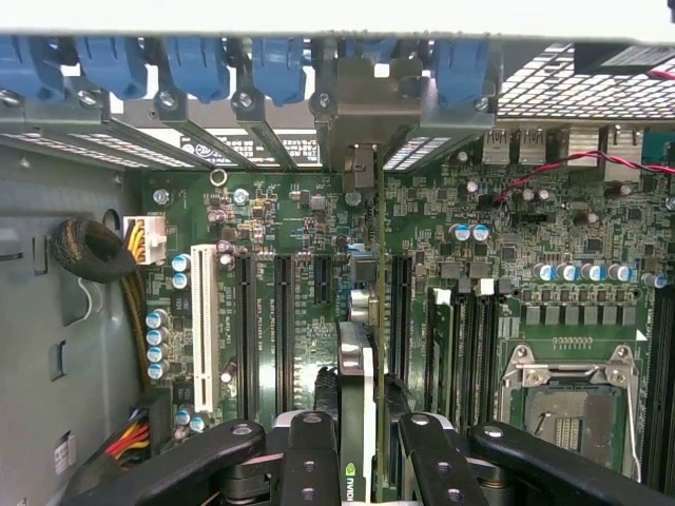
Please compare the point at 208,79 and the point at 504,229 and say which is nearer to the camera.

the point at 208,79

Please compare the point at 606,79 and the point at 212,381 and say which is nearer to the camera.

the point at 606,79

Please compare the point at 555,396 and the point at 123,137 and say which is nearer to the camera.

the point at 123,137

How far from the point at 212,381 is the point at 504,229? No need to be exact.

approximately 17cm

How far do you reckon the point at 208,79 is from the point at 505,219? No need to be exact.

approximately 17cm

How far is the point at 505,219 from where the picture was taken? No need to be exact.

approximately 22cm

